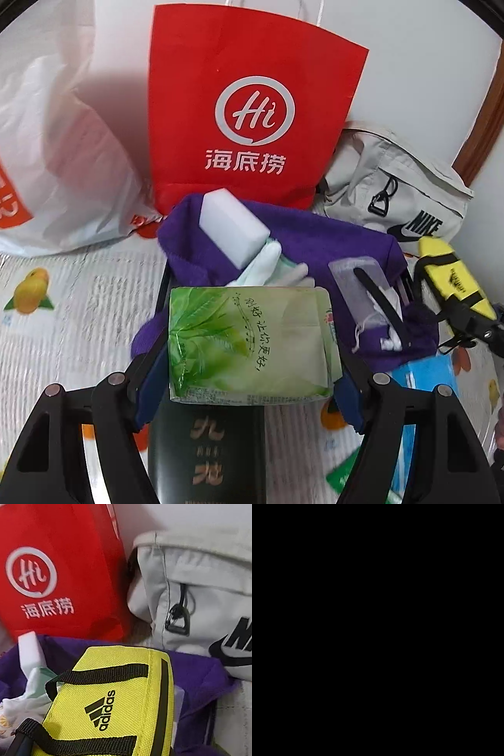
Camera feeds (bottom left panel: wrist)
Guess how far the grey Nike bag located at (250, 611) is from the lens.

The grey Nike bag located at (250, 611) sits about 23.5 cm away.

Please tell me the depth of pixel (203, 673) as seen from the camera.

Close to 27.2 cm.

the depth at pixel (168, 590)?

Close to 28.5 cm.

